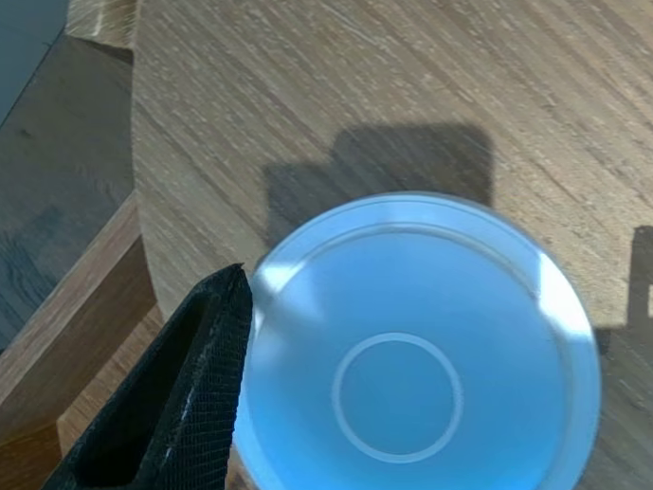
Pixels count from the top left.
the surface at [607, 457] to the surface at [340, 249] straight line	0.102 m
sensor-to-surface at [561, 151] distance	0.161 m
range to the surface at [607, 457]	0.163 m
